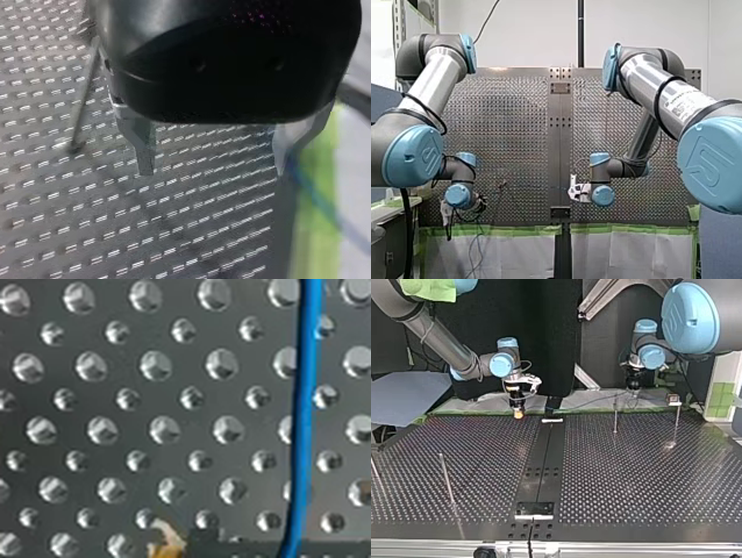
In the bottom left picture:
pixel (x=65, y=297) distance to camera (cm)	22.6
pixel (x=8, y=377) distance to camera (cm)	24.0
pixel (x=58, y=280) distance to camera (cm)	22.5
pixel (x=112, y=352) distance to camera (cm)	22.7
